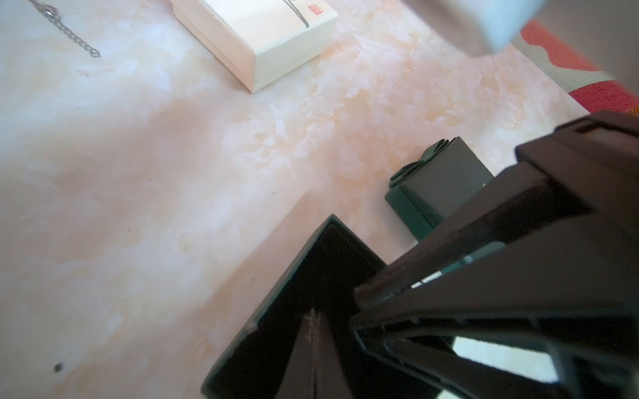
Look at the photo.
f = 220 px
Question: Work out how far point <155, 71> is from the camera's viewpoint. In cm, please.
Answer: 15.1 cm

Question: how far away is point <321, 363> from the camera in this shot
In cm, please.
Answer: 6.7 cm

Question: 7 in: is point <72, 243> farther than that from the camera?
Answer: no

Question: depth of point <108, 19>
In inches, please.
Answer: 6.1 in

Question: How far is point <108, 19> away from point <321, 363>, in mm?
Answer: 235 mm

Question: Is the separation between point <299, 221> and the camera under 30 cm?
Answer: yes

